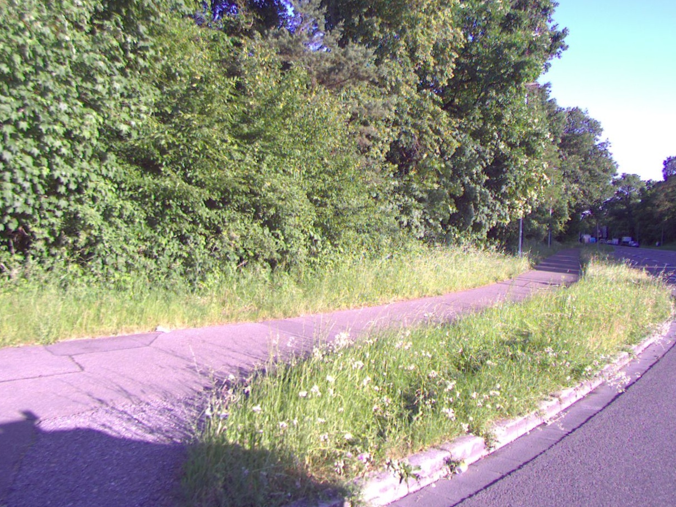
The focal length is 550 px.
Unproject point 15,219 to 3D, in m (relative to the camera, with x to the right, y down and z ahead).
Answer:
(-5.11, -0.52, 8.43)

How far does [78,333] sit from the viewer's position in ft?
21.8

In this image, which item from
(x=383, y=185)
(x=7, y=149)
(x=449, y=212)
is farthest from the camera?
(x=449, y=212)

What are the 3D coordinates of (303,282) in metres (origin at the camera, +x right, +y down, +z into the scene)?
(-0.70, 0.57, 11.04)

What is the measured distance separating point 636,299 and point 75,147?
9857 mm

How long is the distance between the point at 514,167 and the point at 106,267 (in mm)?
17180

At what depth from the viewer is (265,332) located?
24.8 ft

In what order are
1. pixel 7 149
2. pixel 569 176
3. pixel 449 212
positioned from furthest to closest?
pixel 569 176 > pixel 449 212 > pixel 7 149

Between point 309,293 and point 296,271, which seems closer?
point 309,293

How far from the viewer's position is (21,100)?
7066 mm

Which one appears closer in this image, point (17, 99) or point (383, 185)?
point (17, 99)

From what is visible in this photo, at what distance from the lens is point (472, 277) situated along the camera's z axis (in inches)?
620

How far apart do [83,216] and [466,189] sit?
16.6m

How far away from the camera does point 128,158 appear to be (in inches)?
379

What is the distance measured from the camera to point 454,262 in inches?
672

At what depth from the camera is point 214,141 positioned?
10546 mm

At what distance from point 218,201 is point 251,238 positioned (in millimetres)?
903

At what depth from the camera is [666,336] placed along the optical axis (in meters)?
9.46

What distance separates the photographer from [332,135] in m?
13.9

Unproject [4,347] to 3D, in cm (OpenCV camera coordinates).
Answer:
(-369, 100, 590)

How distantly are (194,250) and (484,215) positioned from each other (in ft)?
51.2

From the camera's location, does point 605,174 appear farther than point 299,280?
Yes

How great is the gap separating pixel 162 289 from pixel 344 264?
4618mm
